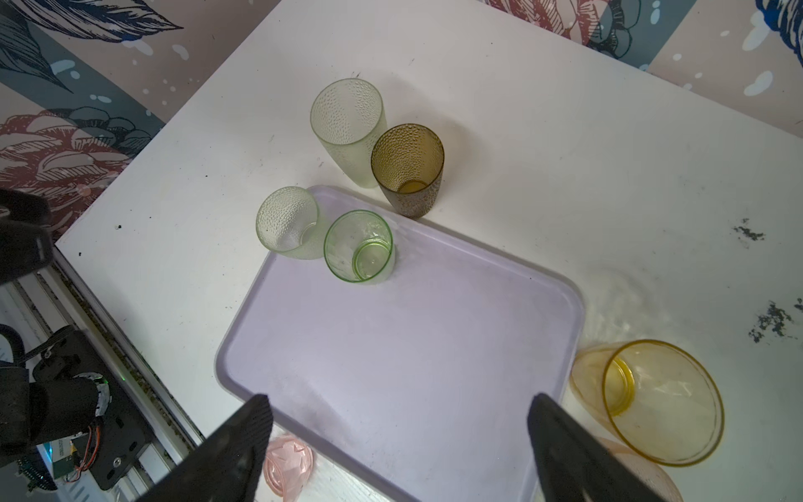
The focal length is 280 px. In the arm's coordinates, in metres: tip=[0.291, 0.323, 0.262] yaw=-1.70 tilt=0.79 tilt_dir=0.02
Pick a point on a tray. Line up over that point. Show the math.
Tray: at (402, 370)
Spot straight below the gripper: (430, 361)
Gap right in the picture ≈ -0.032 m
Gap up in the picture ≈ -0.009 m
Picture right, in the arm's axes = (cos(yaw), sin(yaw)) = (cos(-1.70), sin(-1.70)) = (-0.129, -0.992)
Picture up, in the arm's axes = (-sin(yaw), cos(yaw)) = (0.992, -0.129)
Move = gap right × picture right + gap up × picture up = -0.032 × (-0.129, -0.992) + (-0.009) × (0.992, -0.129) = (-0.005, 0.033) m
Goal = tip + move = (0.291, 0.323) + (-0.005, 0.033) = (0.286, 0.356) m
Distance to move = √((-0.005)² + 0.033²) = 0.033 m
Lined up before moving (within 0.02 m)? 0.033 ≥ 0.02, so no
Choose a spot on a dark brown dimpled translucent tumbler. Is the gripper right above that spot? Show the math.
Dark brown dimpled translucent tumbler: at (408, 150)
Spot straight below the gripper: (430, 361)
Gap right in the picture ≈ -0.014 m
Gap up in the picture ≈ 0.221 m
Picture right, in the arm's axes = (cos(yaw), sin(yaw)) = (cos(-1.70), sin(-1.70)) = (-0.129, -0.992)
Picture up, in the arm's axes = (-sin(yaw), cos(yaw)) = (0.992, -0.129)
Move = gap right × picture right + gap up × picture up = -0.014 × (-0.129, -0.992) + 0.221 × (0.992, -0.129) = (0.221, -0.015) m
Goal = tip + move = (0.291, 0.323) + (0.221, -0.015) = (0.512, 0.308) m
Distance to move = √(0.221² + (-0.015)²) = 0.222 m
Lined up (within 0.02 m)? 0.222 ≥ 0.02, so no
